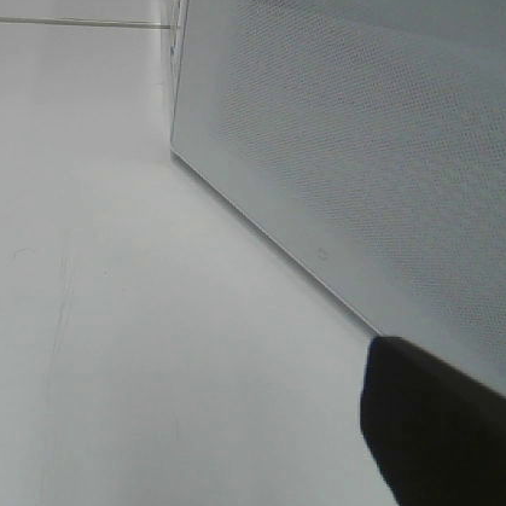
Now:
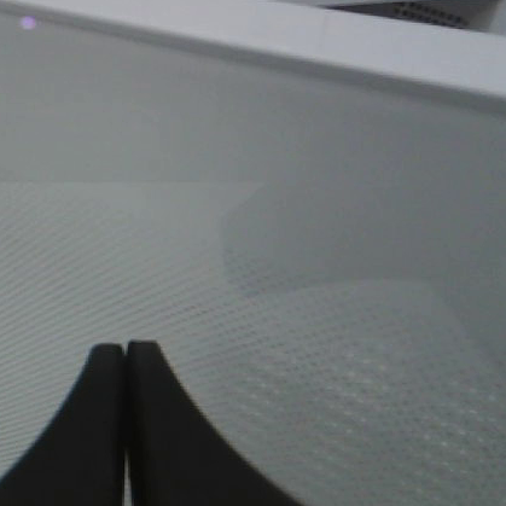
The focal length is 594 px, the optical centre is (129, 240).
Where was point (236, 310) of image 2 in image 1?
[367, 21]
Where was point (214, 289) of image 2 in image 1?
[361, 10]
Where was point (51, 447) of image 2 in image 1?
on the gripper
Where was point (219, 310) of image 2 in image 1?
[360, 21]
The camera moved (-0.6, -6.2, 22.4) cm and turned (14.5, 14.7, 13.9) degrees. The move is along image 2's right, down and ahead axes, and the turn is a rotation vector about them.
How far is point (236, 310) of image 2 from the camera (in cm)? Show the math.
In image 1: (367, 21)
Lens distortion: small
Corrected for the turn = (367, 21) rotated by (-14.5, -14.7, -13.9) degrees = (160, 160)
Disparity in y = 160 - 310 = -150 px
Pixels from centre = 160 - 240 = -80 px
Depth = (focal length * move down - pixels from centre * move ahead) / disparity = (594 * (-6.2) - (-80) * 22.4) / (-150) = (-3682.8 - (-1792)) / (-150) = -1890.8 / (-150) = 12.6 cm
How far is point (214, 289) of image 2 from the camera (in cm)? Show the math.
In image 1: (361, 10)
Lens distortion: small
Corrected for the turn = (361, 10) rotated by (-14.5, -14.7, -13.9) degrees = (153, 152)
Disparity in y = 152 - 289 = -137 px
Pixels from centre = 152 - 240 = -88 px
Depth = (focal length * move down - pixels from centre * move ahead) / disparity = (594 * (-6.2) - (-88) * 22.4) / (-137) = (-3682.8 - (-1971.2)) / (-137) = -1711.6 / (-137) = 12.5 cm
